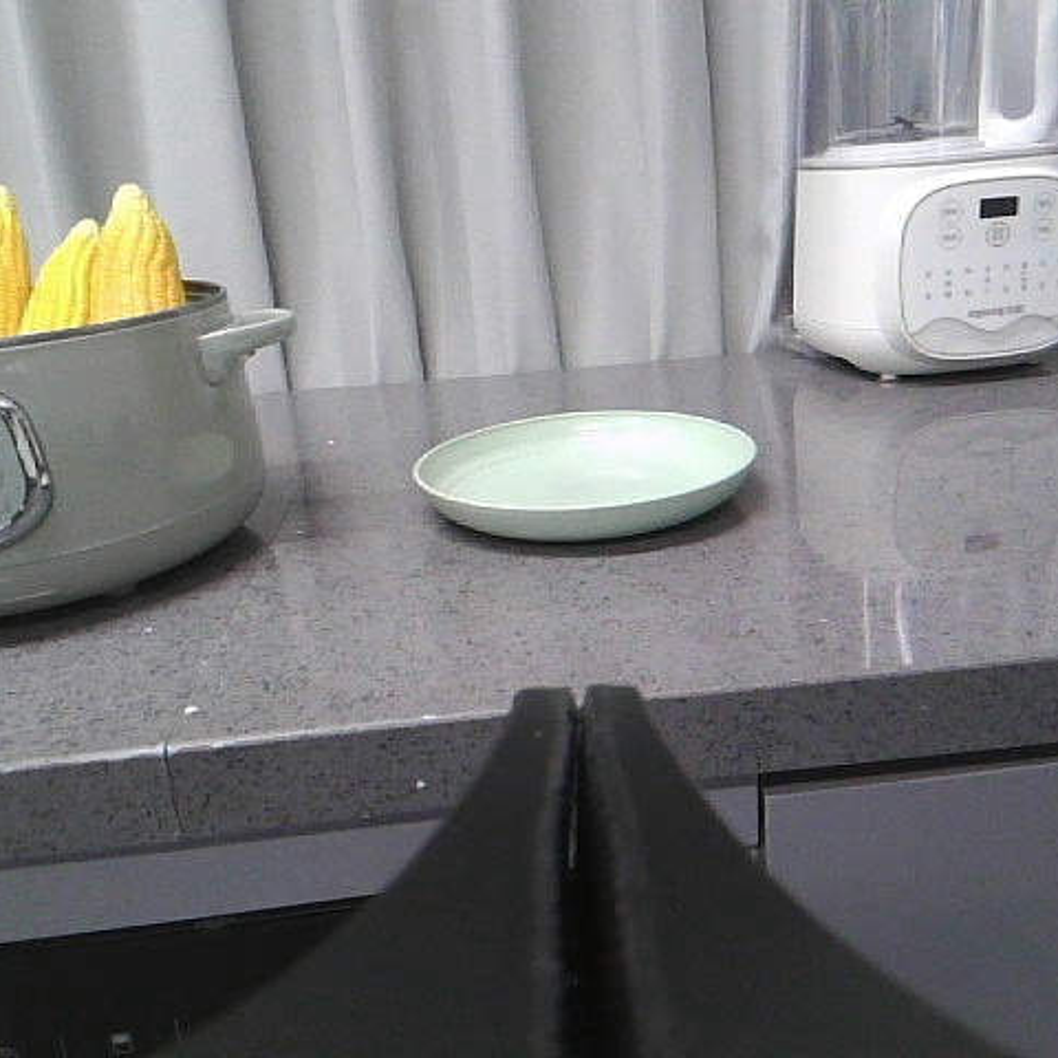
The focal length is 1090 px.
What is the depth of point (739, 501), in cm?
63.2
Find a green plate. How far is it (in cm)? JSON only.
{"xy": [576, 474], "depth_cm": 68.1}
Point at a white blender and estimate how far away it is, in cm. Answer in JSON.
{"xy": [940, 203], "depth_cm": 81.1}
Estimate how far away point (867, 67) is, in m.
0.924
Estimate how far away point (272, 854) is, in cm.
44.1
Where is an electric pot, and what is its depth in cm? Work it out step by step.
Location: (58, 463)
Endpoints: (53, 334), (112, 590)
Span in pixels = √((112 - 53)² + (590 - 334)²) = 263 px
Real span ≈ 12.3 cm
Depth = focal length × real span / span in pixels = 1090 × 12.3 / 263 = 51.0 cm
